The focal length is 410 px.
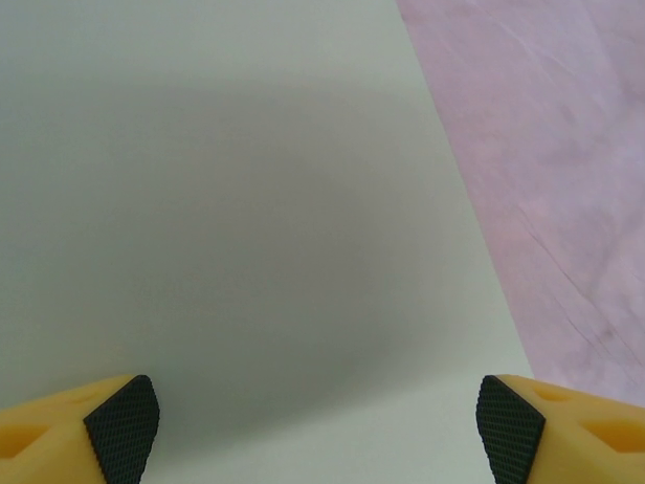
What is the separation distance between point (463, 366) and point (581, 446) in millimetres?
60

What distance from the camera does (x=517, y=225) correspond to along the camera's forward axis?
4.97 inches

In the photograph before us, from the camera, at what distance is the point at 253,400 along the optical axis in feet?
0.328

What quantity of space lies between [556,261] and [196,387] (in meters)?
0.114

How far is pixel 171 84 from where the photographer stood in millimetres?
91

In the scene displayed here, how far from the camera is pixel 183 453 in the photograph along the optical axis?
0.094 metres

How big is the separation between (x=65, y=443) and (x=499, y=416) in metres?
0.080

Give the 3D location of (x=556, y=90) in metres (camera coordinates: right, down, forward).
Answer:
(0.074, -0.048, 0.130)

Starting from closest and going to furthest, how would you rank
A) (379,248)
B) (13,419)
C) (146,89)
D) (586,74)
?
(13,419) < (146,89) < (379,248) < (586,74)

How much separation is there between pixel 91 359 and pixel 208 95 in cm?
6.4

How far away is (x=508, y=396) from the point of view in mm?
81

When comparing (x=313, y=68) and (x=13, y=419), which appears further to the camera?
(x=313, y=68)

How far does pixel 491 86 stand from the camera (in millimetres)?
121

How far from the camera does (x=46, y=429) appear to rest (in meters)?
0.066

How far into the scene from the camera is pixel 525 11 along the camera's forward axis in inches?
4.91

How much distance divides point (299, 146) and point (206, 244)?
3.3cm

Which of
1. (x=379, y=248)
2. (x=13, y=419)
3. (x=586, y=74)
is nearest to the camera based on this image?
(x=13, y=419)

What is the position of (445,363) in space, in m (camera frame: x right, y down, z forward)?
(0.035, 0.035, 0.119)

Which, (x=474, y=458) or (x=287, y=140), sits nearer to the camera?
(x=287, y=140)

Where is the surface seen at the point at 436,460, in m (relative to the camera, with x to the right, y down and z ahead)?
(0.033, 0.063, 0.119)

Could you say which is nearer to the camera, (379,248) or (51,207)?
(51,207)

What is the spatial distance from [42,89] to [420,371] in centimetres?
11.4

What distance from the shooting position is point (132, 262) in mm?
89
